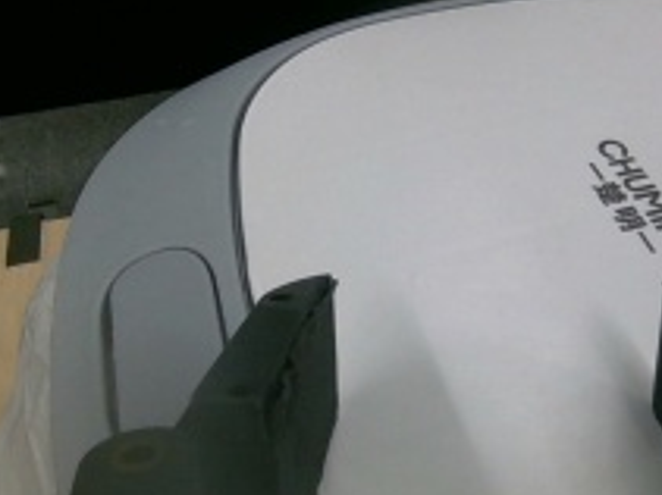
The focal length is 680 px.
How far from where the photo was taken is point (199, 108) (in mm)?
168

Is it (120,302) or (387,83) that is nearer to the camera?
(120,302)

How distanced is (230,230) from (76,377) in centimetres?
3.8

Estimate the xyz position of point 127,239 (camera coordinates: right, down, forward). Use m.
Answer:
(-0.039, -0.001, 0.143)

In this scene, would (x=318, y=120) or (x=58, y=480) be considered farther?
(x=318, y=120)

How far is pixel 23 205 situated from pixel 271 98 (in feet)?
4.723

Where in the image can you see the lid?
(465, 148)

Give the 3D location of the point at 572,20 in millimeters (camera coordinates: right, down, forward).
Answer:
(66, -62, 182)

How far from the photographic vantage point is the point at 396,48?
0.585 ft

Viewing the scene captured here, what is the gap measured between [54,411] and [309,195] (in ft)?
0.200

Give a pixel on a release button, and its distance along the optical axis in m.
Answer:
(152, 321), 0.127 m

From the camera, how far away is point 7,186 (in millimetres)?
1520

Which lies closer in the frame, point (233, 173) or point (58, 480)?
point (58, 480)

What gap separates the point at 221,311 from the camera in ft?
0.411

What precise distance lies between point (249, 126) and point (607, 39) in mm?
96

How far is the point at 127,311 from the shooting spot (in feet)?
0.426

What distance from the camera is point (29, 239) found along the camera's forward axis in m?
0.497

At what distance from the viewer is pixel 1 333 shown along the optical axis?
445 mm

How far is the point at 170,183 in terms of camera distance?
0.492 feet
